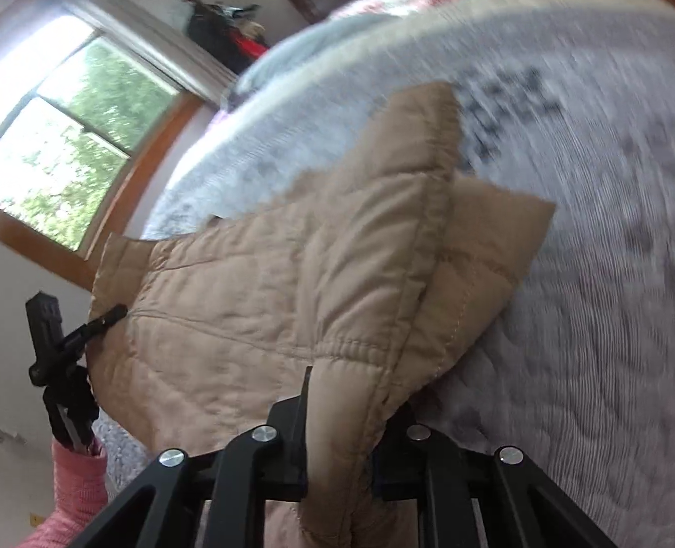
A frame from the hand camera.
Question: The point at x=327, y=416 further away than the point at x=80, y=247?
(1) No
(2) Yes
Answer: 1

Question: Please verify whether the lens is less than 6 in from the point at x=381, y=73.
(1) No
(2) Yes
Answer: 1

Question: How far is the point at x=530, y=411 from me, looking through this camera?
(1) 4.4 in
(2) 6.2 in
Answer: 1

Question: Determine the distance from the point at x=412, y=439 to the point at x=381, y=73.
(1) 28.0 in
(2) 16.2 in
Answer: 2

